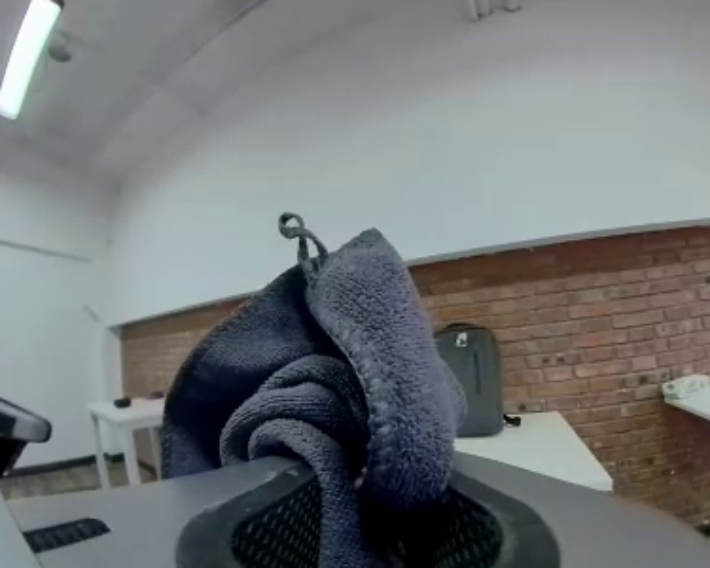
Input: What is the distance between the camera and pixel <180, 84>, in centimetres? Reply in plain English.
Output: The depth of pixel <180, 84> is 190.6 cm.
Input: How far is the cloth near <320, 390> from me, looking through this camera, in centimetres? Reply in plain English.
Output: The cloth near <320, 390> sits 9.4 cm from the camera.
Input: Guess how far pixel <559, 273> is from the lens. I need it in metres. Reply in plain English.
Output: From the lens, pixel <559, 273> is about 0.978 m away.
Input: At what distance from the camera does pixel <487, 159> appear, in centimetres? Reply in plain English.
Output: The depth of pixel <487, 159> is 105.4 cm.
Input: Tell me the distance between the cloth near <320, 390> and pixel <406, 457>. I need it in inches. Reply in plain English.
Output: The vector from the cloth near <320, 390> to pixel <406, 457> has a length of 1.5 in.
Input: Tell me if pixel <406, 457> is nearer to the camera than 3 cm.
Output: Nope.
